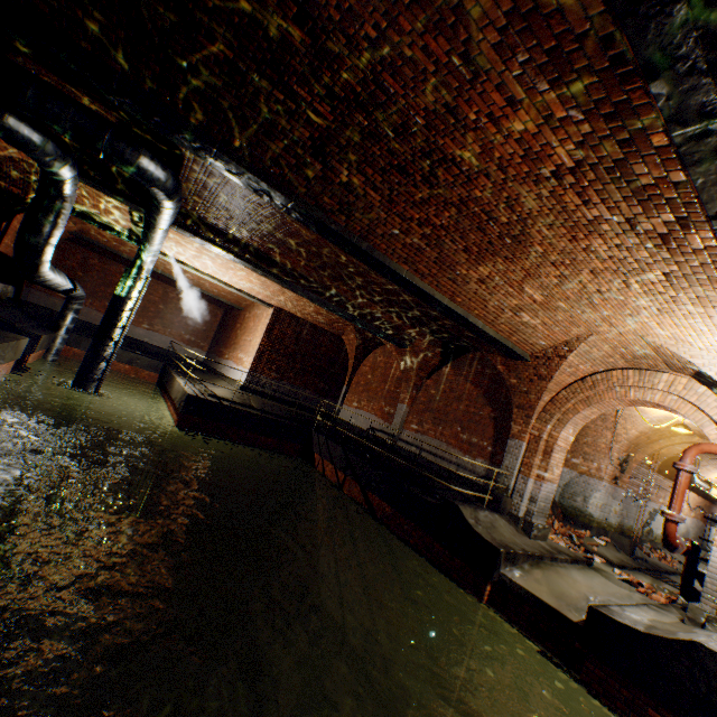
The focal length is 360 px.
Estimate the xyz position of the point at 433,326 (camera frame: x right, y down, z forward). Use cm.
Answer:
(238, -102, 1143)

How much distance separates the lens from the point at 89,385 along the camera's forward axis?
1248cm

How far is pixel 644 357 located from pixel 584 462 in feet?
22.8

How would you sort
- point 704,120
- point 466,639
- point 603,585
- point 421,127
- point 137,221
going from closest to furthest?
point 704,120 < point 421,127 < point 466,639 < point 603,585 < point 137,221

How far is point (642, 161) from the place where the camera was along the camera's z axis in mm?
3164

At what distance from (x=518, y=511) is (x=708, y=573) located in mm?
3610

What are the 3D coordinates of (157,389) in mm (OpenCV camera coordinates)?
(-10868, 1665, 19375)

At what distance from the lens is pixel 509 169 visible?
13.5ft

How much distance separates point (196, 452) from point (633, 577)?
13660mm

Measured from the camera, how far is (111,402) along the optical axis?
19422 mm

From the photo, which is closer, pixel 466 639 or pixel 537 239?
pixel 537 239

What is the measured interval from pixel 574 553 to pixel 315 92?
38.1 feet

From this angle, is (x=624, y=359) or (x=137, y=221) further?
(x=137, y=221)

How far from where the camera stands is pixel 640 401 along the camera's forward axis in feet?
27.7

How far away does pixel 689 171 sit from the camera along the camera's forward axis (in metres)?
2.86

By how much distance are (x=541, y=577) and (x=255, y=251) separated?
1017 centimetres

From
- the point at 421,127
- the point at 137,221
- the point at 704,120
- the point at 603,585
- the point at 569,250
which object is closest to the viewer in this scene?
the point at 704,120

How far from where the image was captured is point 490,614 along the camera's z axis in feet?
23.7

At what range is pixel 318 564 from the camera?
11.6m

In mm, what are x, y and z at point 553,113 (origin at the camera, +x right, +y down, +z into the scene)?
(1712, -2143, 3139)

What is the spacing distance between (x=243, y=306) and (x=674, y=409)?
18354 mm

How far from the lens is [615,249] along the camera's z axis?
466cm

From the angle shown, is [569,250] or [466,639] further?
[466,639]
